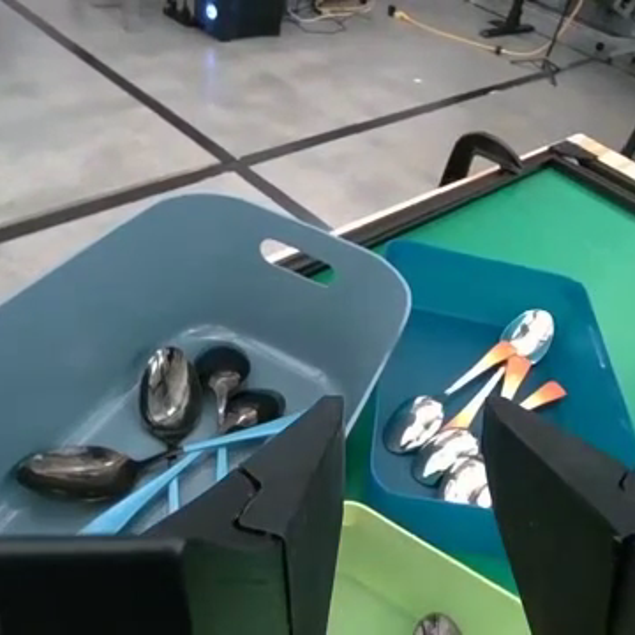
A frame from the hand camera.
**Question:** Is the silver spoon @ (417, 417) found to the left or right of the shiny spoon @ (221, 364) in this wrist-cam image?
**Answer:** right

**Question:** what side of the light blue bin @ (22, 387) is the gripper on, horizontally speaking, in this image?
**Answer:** right

